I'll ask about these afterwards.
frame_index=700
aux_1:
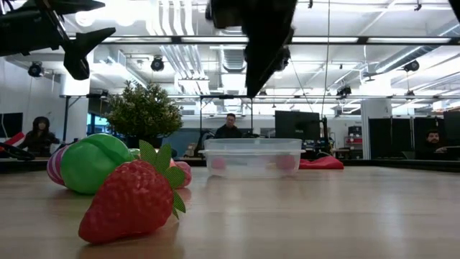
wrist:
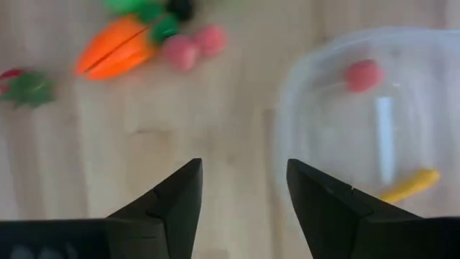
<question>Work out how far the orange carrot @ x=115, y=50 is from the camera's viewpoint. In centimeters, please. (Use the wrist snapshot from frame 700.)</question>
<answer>Somewhere near 18.7 cm.</answer>
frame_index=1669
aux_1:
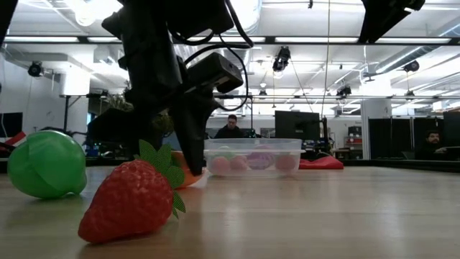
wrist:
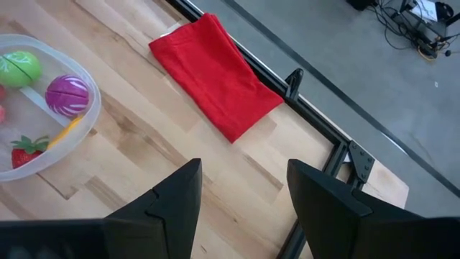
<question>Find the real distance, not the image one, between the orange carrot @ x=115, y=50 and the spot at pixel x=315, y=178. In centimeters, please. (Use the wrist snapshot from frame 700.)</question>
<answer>The distance is about 17.9 cm.</answer>
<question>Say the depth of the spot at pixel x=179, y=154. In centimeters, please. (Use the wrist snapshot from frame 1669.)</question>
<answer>Estimated at 35.9 cm.</answer>
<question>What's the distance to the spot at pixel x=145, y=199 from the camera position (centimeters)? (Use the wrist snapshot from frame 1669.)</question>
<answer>Its depth is about 6.6 cm.</answer>
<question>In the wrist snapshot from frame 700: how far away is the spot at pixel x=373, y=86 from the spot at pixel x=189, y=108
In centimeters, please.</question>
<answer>roughly 17.6 cm</answer>
